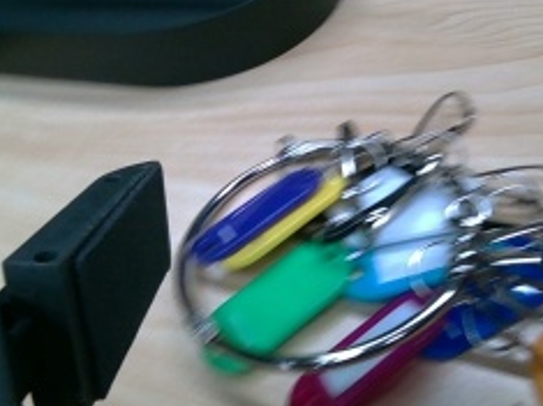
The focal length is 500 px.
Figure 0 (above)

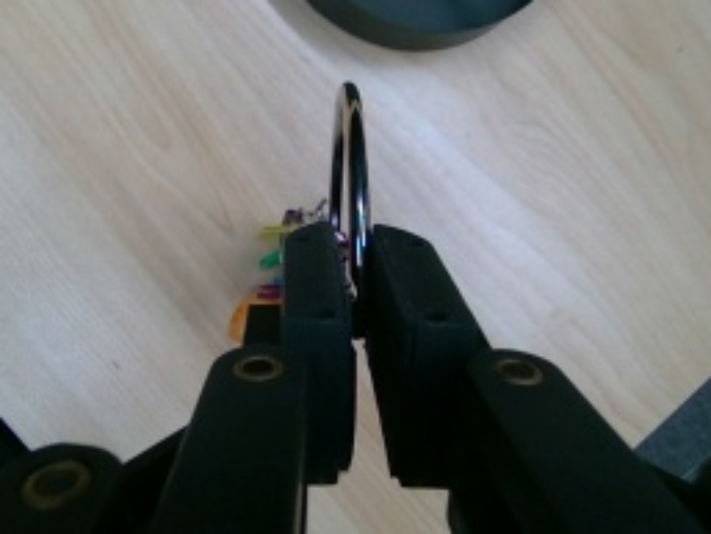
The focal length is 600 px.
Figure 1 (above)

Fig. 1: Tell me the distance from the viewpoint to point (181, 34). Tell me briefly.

Maybe 27.1 cm.

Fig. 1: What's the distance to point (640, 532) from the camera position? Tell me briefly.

Somewhere near 5.2 cm.

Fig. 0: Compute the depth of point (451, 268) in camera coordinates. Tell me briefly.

The camera is 11.6 cm from point (451, 268).

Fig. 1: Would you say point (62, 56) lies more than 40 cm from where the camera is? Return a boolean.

false

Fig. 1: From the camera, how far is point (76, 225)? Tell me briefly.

Looks like 26.3 cm.

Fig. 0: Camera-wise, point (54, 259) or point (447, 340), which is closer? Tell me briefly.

Point (54, 259).

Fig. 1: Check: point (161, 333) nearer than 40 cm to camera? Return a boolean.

true

